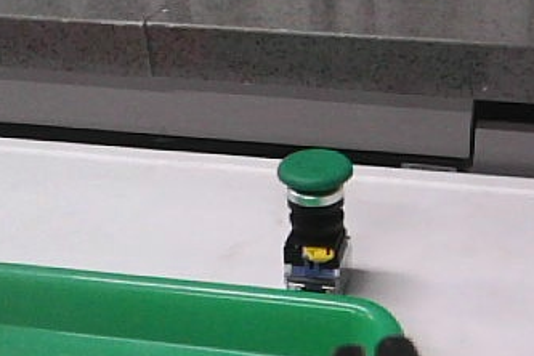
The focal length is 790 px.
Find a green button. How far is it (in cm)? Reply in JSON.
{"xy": [311, 172], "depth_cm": 39.2}
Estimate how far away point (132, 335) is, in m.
0.40
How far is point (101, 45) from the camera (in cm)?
54.8
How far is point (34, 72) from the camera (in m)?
0.57
